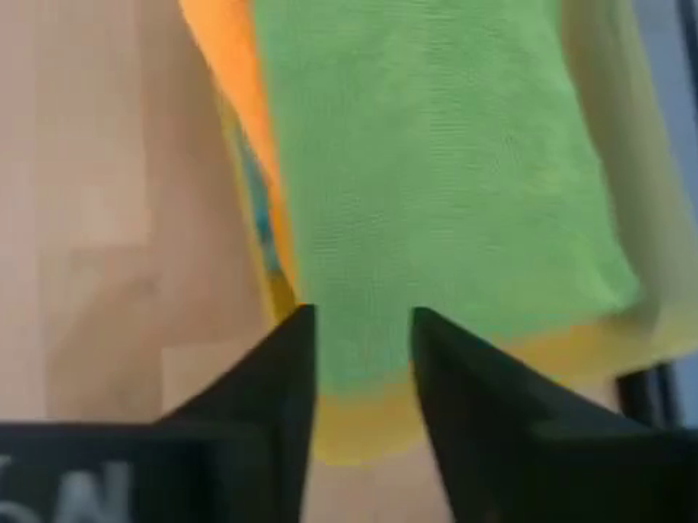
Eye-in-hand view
Depth aside, aligning with the orange towel located at <226, 58> needs a move of 3.9 cm left and 6.4 cm up.
Measured left/right from the fingertips, the folded green towel located at <445, 173> sits 3.7 cm right.
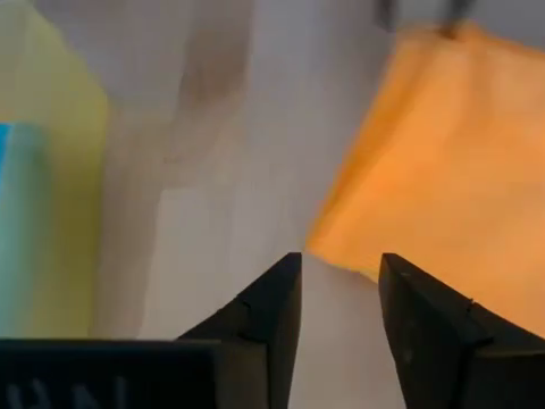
Depth aside, aligning with the folded orange towel located at <497, 181> needs a move of 8.7 cm right and 0.4 cm up.
Measured left/right from the fingertips, the translucent yellow bin located at <50, 126> sits 15.4 cm left.
